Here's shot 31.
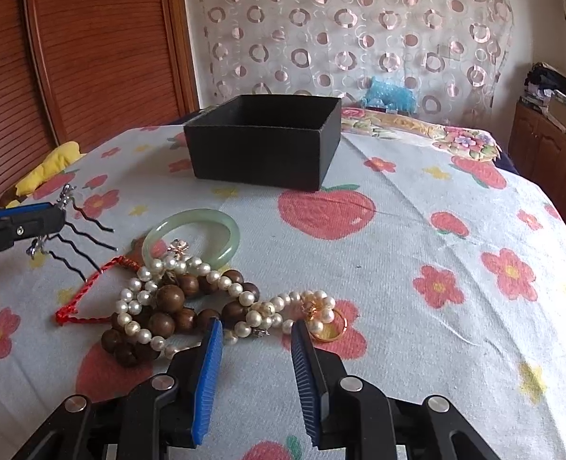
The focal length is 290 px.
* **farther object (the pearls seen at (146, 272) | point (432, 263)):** point (432, 263)
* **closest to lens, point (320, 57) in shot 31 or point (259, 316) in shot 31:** point (259, 316) in shot 31
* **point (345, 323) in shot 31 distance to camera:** 15 centimetres
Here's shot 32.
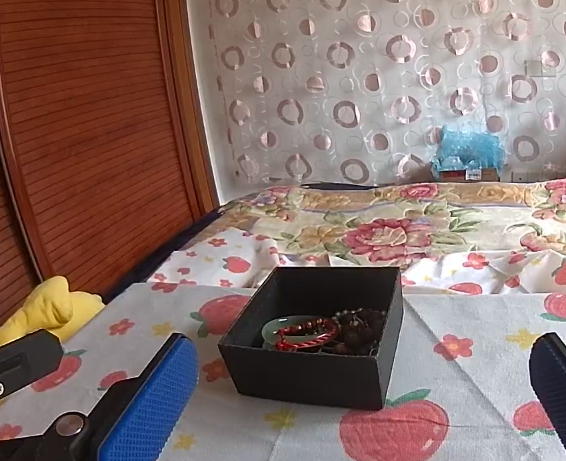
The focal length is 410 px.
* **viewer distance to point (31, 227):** 88 centimetres
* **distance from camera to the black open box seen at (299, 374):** 30 centimetres
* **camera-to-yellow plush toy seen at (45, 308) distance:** 65 centimetres
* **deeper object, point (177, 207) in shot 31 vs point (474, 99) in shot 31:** point (474, 99) in shot 31
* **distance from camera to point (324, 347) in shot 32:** 35 centimetres
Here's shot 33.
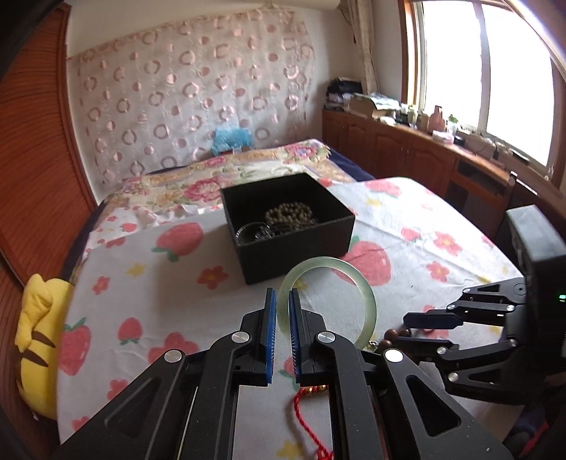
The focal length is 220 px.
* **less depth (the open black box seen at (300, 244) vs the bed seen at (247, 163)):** the open black box
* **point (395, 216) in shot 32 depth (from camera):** 132 centimetres
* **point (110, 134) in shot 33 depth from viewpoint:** 133 centimetres
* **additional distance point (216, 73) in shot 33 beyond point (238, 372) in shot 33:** 137 centimetres
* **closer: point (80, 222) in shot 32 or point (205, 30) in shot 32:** point (80, 222) in shot 32
